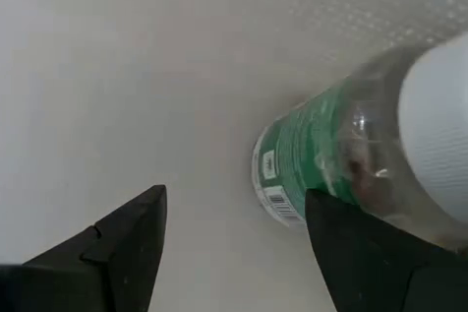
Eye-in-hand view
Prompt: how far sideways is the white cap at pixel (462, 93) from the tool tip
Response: 4.6 cm right.

